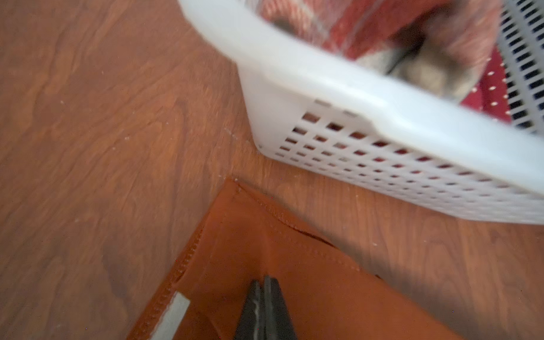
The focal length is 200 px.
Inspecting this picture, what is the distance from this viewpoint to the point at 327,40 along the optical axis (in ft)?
0.266

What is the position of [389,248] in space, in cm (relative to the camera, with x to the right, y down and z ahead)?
(8.9, 5.6, 15.4)

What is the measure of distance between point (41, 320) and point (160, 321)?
0.056 m

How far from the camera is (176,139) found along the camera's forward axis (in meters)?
0.147

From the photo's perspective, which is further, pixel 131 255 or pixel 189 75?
pixel 189 75

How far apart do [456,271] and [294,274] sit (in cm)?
13.5

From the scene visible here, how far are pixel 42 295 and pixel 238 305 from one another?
10.1cm

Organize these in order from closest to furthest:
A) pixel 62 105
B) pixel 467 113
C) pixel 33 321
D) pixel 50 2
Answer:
1. pixel 467 113
2. pixel 33 321
3. pixel 62 105
4. pixel 50 2

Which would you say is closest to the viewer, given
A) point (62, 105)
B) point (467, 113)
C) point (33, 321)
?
point (467, 113)

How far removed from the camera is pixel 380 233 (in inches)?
6.16

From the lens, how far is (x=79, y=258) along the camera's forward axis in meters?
0.107

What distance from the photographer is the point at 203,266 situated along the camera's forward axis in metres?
0.116

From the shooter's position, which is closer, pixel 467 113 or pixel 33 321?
pixel 467 113

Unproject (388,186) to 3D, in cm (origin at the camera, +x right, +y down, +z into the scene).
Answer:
(8.0, 1.1, 14.0)

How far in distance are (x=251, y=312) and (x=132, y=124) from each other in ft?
0.472

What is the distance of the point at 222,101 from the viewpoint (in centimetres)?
16.9

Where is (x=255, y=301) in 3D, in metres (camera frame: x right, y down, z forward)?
(-0.007, 0.047, 0.075)

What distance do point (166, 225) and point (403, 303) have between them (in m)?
0.161

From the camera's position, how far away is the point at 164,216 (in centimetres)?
12.5

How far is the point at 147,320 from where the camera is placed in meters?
0.102

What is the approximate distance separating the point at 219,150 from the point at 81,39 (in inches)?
5.85

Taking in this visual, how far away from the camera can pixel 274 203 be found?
14.1cm

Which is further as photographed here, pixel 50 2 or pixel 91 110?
pixel 50 2
